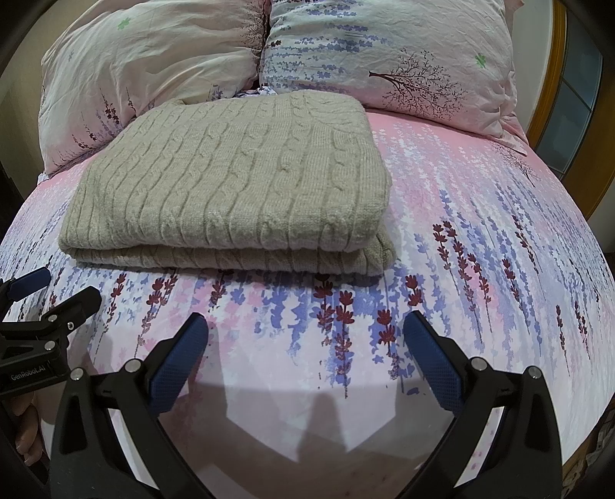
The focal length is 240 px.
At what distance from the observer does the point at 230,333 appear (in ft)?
0.35

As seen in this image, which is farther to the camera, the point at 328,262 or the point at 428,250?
the point at 428,250

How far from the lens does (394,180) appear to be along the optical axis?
0.18 metres

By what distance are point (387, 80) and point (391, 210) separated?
205 millimetres

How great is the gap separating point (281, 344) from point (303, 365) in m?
0.01

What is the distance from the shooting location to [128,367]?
5.7 centimetres

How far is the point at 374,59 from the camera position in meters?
0.21

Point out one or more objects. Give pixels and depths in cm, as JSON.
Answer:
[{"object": "sweater", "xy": [231, 180], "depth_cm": 11.2}]

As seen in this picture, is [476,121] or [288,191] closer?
[288,191]

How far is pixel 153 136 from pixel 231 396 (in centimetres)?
18.4

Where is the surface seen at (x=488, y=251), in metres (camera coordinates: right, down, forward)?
(0.138, 0.001, 0.139)

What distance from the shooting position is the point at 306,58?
0.23 meters

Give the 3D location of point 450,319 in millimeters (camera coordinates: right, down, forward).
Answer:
(82, 39, 111)

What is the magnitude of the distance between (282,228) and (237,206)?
0.02 metres

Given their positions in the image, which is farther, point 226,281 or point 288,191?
point 226,281

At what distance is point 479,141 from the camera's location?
0.26 metres

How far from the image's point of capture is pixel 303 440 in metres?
0.08

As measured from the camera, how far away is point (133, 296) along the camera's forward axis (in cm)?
11.7
